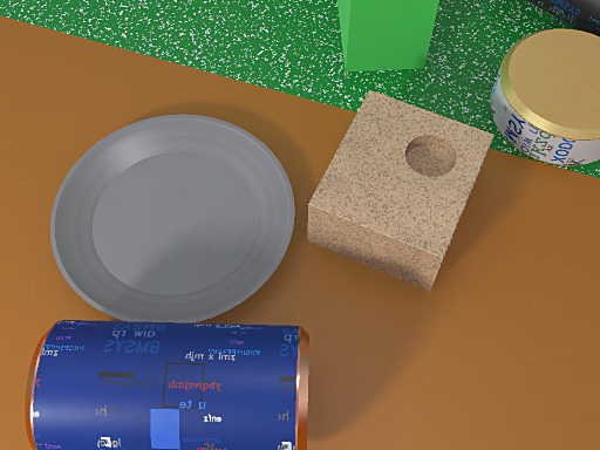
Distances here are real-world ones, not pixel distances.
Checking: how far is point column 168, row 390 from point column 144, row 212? 14 cm.
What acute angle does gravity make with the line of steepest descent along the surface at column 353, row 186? 90 deg.
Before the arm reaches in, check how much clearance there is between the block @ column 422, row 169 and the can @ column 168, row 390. 6 cm.
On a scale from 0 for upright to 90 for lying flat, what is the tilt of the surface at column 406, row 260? 0 deg.
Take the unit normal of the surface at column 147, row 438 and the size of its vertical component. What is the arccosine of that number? 51 deg.
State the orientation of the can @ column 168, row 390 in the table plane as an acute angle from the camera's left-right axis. 2 deg.
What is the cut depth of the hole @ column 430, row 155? 1 cm.
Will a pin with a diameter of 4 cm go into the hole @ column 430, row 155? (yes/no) No.
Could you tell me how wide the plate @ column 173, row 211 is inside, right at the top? 13 cm.
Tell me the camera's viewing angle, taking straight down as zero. 29 deg.
